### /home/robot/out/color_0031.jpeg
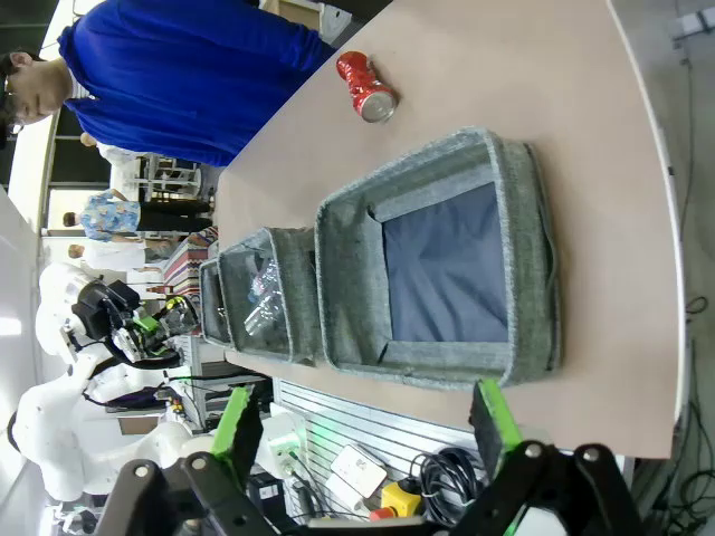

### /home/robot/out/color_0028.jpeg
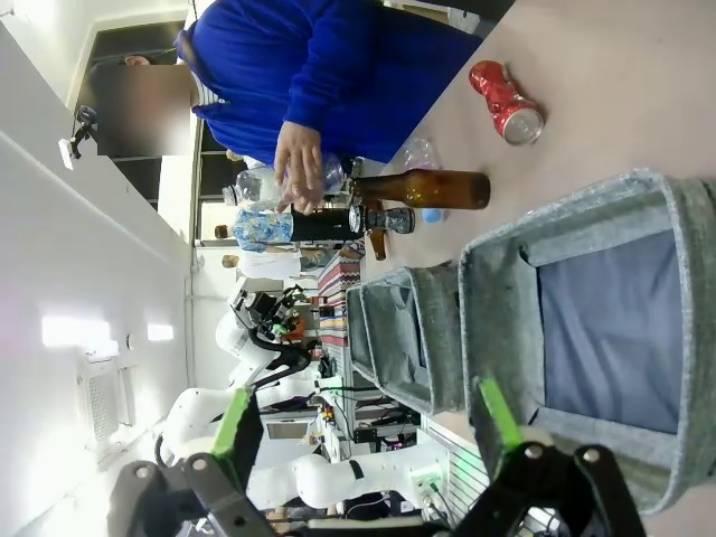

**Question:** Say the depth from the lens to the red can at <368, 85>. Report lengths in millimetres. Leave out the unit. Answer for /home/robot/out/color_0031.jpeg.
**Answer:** 500

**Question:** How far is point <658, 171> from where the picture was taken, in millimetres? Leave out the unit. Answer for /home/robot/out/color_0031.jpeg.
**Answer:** 246

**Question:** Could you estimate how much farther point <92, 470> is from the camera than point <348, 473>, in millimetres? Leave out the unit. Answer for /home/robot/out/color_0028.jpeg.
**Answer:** 1212

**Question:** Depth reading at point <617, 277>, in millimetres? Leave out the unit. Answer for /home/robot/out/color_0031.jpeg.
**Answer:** 283

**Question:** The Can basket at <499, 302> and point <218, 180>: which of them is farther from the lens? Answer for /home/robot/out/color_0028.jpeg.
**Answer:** point <218, 180>

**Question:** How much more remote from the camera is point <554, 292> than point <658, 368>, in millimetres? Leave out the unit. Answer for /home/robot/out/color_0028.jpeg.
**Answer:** 142

